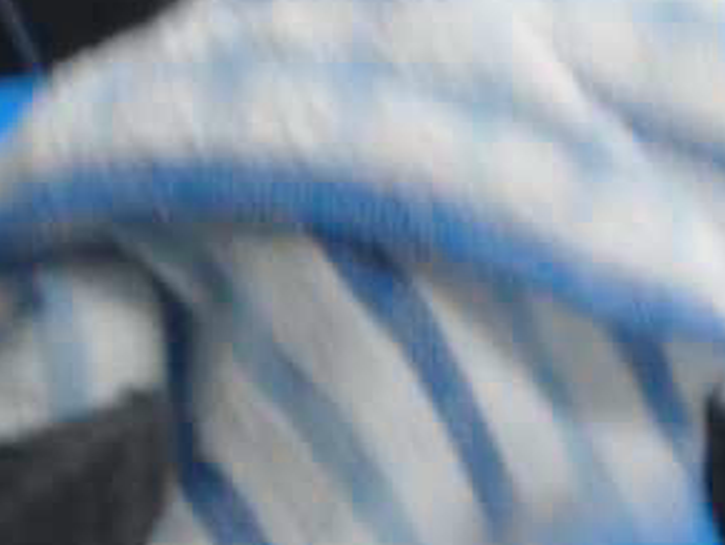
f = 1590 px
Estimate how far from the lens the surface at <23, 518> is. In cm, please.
Roughly 12.7 centimetres from the viewpoint.
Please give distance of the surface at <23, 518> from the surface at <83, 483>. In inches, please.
Best guess: 0.6 inches.
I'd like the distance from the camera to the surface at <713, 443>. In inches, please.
The depth is 6.2 inches.
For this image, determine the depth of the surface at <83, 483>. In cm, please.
Approximately 14.2 centimetres.
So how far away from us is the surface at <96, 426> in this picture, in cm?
Estimated at 14.9 centimetres.
